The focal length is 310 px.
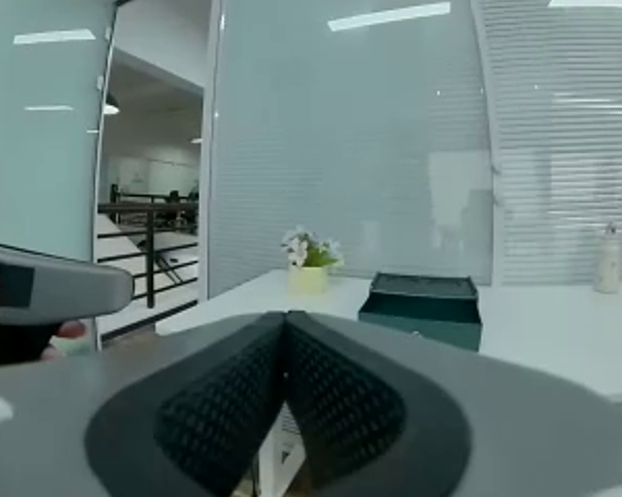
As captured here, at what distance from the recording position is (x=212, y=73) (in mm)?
1224

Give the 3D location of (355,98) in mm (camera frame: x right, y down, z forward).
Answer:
(170, -535, 1040)

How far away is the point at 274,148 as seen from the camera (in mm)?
1181

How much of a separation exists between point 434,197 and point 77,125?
1884 millimetres

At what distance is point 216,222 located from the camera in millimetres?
1326

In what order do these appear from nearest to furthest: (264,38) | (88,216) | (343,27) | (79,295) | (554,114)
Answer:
(79,295)
(554,114)
(343,27)
(264,38)
(88,216)

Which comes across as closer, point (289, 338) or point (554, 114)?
point (289, 338)

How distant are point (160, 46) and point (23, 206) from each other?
1.64 metres

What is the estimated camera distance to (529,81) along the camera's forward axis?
2.728 ft

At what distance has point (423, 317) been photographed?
0.75 meters

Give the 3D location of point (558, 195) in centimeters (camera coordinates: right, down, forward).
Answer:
(80.0, -12.3, 87.4)

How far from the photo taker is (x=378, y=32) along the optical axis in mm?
961

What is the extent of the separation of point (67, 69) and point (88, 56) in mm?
190

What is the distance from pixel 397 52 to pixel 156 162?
9.007 ft

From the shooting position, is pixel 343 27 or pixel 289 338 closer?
pixel 289 338

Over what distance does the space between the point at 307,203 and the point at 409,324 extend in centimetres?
66.8

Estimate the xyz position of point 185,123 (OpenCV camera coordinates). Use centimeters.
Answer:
(-125.1, -119.5, 276.7)

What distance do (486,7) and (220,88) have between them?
113.7cm

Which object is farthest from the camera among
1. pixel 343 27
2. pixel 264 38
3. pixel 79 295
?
pixel 264 38

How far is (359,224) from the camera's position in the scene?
1119 mm

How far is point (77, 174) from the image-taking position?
1.51 meters

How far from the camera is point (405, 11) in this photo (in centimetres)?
91.2

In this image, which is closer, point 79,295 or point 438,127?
point 79,295
